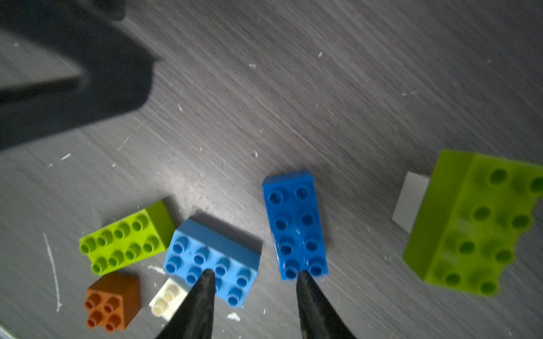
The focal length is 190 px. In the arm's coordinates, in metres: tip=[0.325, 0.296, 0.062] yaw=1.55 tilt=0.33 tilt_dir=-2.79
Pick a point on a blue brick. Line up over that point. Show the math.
Blue brick: pixel (289, 189)
Where the gripper would land: (278, 251)
Offset right in the picture ≈ 0.005 m
Offset up in the picture ≈ 0.037 m
Picture right, in the arm's axes = (cos(yaw), sin(yaw)) = (cos(1.55), sin(1.55)) = (0.021, 1.000)
Picture up, in the arm's axes = (-sin(yaw), cos(yaw)) = (-1.000, 0.021)
Move = offset right × picture right + offset up × picture up = 0.005 × (0.021, 1.000) + 0.037 × (-1.000, 0.021) = (-0.037, 0.006) m
New position = tip + move = (0.325, 0.296) + (-0.037, 0.006) = (0.288, 0.302) m
Distance to move = √((-0.037)² + 0.006²) = 0.037 m
Lined up before moving (within 0.02 m)? 0.037 ≥ 0.02, so no
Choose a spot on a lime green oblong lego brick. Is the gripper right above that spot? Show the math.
Lime green oblong lego brick: pixel (136, 237)
Where the gripper would land: (278, 251)
Offset right in the picture ≈ -0.101 m
Offset up in the picture ≈ 0.001 m
Picture right, in the arm's axes = (cos(yaw), sin(yaw)) = (cos(1.55), sin(1.55)) = (0.021, 1.000)
Picture up, in the arm's axes = (-sin(yaw), cos(yaw)) = (-1.000, 0.021)
Move = offset right × picture right + offset up × picture up = -0.101 × (0.021, 1.000) + 0.001 × (-1.000, 0.021) = (-0.003, -0.101) m
New position = tip + move = (0.325, 0.296) + (-0.003, -0.101) = (0.322, 0.195) m
Distance to move = √((-0.003)² + (-0.101)²) = 0.101 m
Lined up (within 0.02 m)? 0.101 ≥ 0.02, so no
